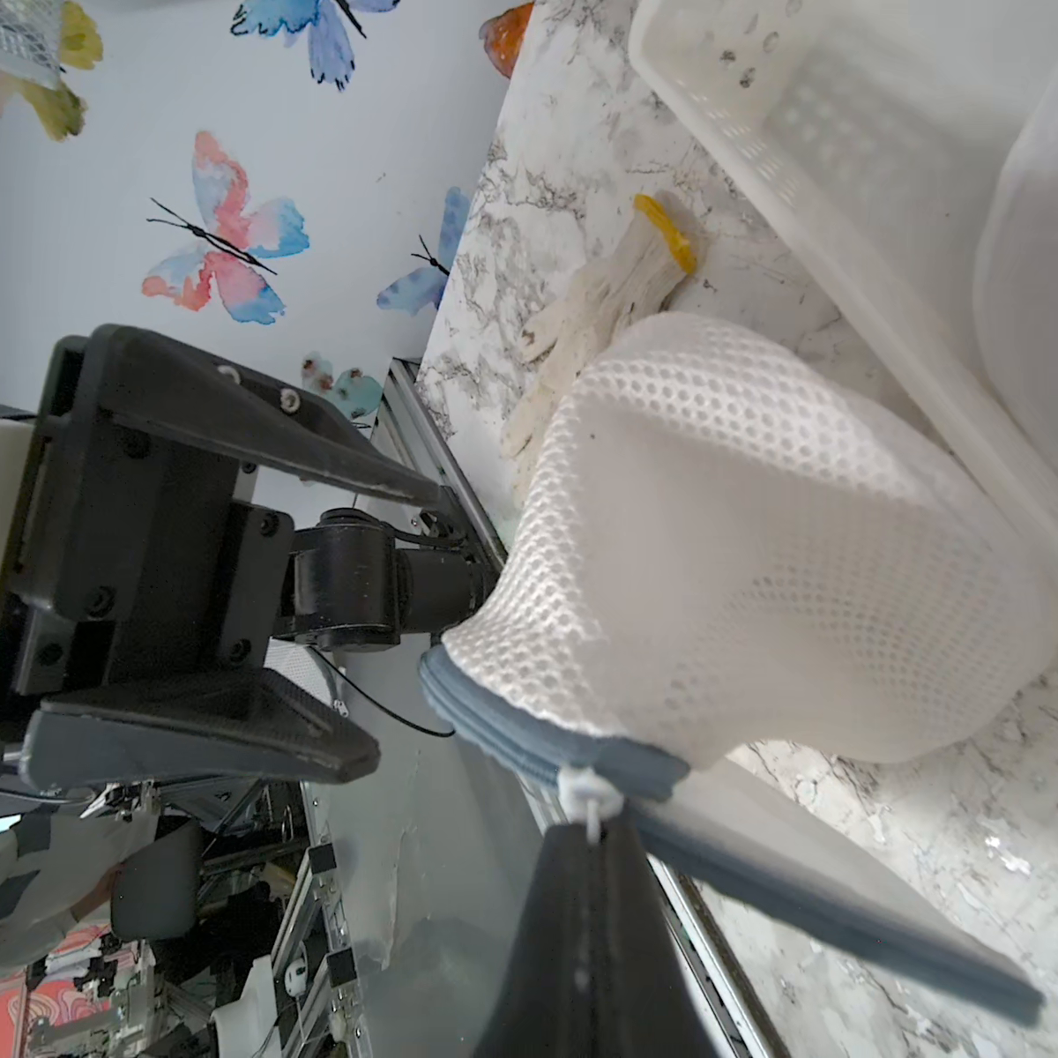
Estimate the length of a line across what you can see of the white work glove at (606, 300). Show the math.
Physical span ≈ 20.2 cm
Endpoints: (500, 445), (668, 217)
Span in pixels = √((668 - 500)² + (445 - 217)²) = 283 px
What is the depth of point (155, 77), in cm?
46.1
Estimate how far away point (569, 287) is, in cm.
40.6
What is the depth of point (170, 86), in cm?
46.8
